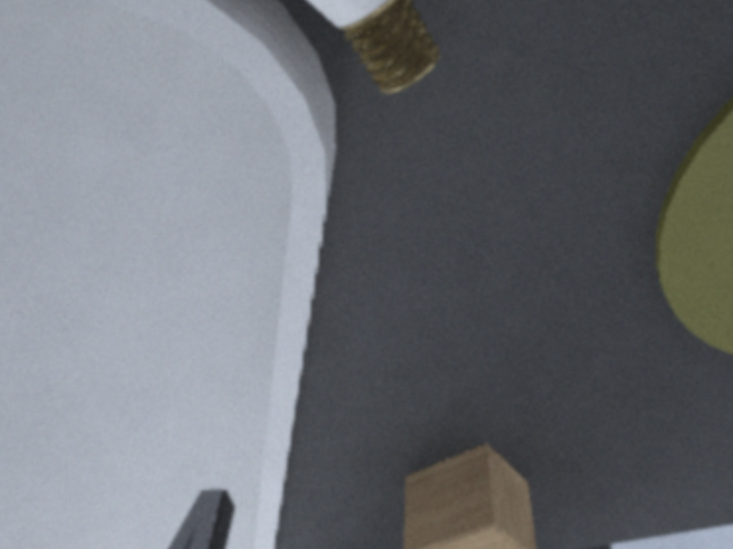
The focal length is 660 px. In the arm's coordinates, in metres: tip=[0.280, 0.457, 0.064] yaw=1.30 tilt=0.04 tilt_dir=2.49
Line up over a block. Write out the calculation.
Block: pixel (469, 518)
Going straight down, the gripper lands at: (484, 229)
Gap right in the image ≈ -0.005 m
Gap up in the image ≈ -0.092 m
Image right, in the arm's axes = (cos(yaw), sin(yaw)) = (cos(1.30), sin(1.30)) = (0.267, 0.964)
Image up, in the arm's axes = (-sin(yaw), cos(yaw)) = (-0.964, 0.267)
Move = gap right × image right + gap up × image up = -0.005 × (0.267, 0.964) + (-0.092) × (-0.964, 0.267) = (0.087, -0.029) m
Goal = tip + move = (0.280, 0.457) + (0.087, -0.029) = (0.367, 0.428) m
Distance to move = √(0.087² + (-0.029)²) = 0.092 m
Lined up already (within 0.02 m)? 0.092 ≥ 0.02, so no
